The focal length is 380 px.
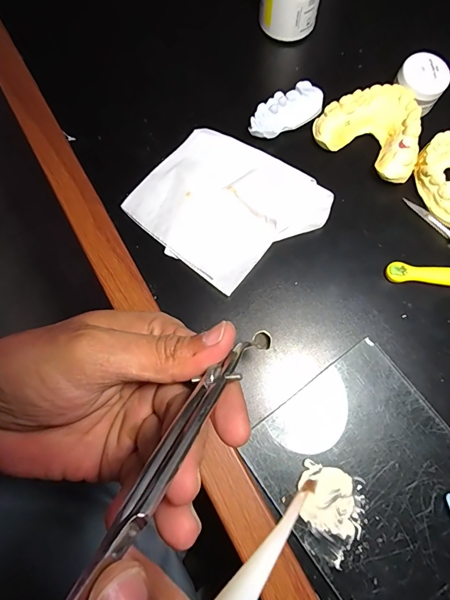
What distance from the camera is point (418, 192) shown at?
25.1 cm

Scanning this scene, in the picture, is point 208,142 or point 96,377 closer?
point 96,377

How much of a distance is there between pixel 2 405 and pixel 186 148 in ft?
0.618

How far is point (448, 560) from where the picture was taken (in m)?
0.192

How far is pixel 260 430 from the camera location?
21.1 centimetres

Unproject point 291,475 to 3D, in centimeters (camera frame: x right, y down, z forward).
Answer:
(3.6, 9.3, 20.4)

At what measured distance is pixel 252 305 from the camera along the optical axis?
0.233 meters

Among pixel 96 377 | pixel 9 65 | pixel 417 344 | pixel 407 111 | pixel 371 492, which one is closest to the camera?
pixel 96 377

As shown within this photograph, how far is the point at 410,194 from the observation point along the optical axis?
252 mm

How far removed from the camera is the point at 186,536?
12.1cm

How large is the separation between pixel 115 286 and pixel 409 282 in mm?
183

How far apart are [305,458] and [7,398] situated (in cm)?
14.7

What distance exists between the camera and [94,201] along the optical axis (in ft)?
0.834

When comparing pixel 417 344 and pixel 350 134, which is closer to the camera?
pixel 417 344

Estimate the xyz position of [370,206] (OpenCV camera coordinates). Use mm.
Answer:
(100, -64, 254)

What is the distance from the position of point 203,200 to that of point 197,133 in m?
0.051

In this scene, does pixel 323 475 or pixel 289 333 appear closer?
pixel 323 475

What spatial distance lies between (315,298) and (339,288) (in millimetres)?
17

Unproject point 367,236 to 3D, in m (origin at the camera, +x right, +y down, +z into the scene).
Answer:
(0.094, -0.042, 0.246)

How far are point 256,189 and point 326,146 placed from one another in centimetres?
6.0

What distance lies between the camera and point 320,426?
0.211 metres

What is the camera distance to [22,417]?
0.158m

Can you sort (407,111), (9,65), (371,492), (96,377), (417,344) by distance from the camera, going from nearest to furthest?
(96,377) < (371,492) < (417,344) < (407,111) < (9,65)
